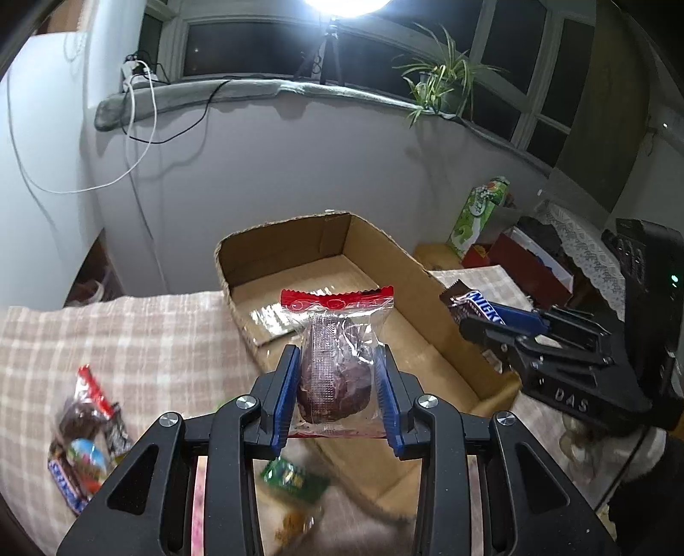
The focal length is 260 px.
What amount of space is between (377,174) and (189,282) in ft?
1.96

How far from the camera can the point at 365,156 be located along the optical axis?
22.85 inches

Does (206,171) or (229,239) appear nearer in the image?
(229,239)

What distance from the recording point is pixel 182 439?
57 millimetres

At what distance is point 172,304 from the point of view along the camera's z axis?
22.8cm

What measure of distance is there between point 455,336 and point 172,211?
62.6cm

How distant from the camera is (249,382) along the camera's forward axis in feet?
0.63

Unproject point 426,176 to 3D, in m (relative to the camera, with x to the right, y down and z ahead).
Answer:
(0.254, -0.305, 0.671)

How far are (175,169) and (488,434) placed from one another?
2.094 ft

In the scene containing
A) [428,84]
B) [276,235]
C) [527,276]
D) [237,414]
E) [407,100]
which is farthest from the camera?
[527,276]

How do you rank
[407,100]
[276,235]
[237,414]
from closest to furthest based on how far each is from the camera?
1. [237,414]
2. [276,235]
3. [407,100]

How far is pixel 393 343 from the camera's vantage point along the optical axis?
24.5 centimetres

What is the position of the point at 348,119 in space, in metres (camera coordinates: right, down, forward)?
(0.026, -0.367, 0.505)

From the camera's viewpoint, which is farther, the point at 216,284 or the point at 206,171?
the point at 216,284

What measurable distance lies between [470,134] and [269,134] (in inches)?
21.57

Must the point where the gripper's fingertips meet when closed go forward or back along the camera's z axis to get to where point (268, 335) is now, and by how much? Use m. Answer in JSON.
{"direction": "forward", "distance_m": 0.092}

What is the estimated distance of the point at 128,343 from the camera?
0.18 m

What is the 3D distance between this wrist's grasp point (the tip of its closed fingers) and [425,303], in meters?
0.15

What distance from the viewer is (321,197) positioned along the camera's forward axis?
629mm

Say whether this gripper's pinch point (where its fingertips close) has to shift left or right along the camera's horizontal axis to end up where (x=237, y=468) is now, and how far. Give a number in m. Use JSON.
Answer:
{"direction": "left", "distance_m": 0.024}

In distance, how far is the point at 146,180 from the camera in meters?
0.44

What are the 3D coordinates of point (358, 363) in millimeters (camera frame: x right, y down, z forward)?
(8, 31, 98)

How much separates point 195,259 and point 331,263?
49.6 cm

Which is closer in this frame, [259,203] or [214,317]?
[214,317]

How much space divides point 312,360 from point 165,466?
6.9 centimetres

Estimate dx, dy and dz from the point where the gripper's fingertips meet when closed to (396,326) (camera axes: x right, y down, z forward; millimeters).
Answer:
(61, 8, 131)

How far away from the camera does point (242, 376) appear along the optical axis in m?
0.20
